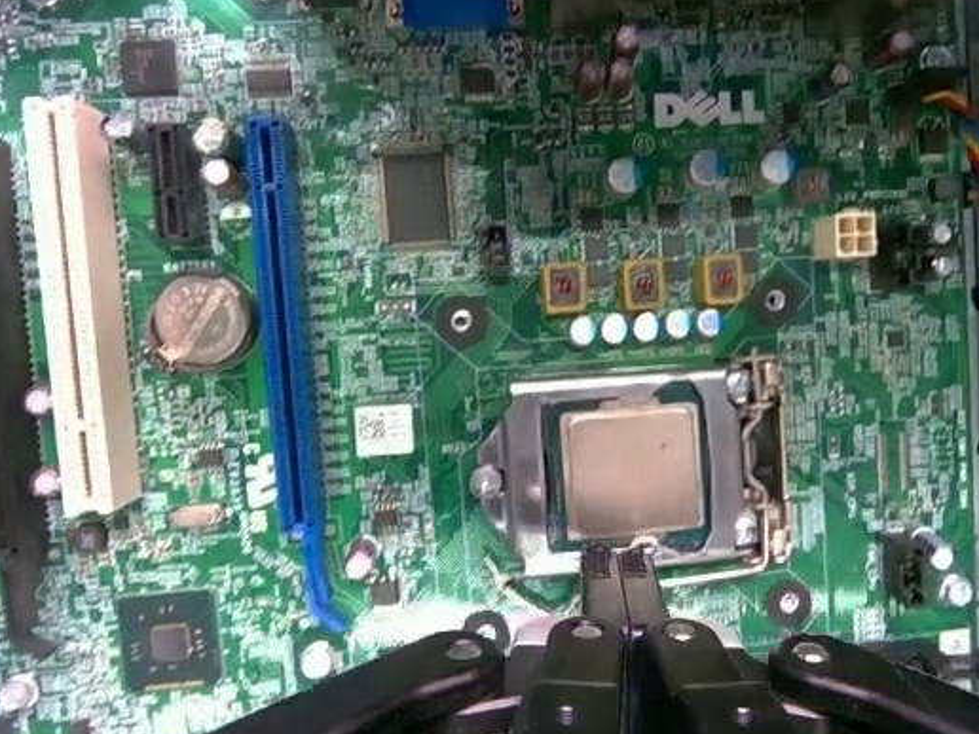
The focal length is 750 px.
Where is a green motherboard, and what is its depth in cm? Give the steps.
Pixel: (627, 270)
Endpoints: (33, 361), (970, 361)
Size in the image = 970 - 33 = 937 px
Physical size ≈ 21.9 cm
Depth = focal length * physical size / size in the image = 750 * 21.9 / 937 = 17.5 cm
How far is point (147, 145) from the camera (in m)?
0.159
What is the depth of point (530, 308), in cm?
17.6
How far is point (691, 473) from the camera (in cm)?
17.6
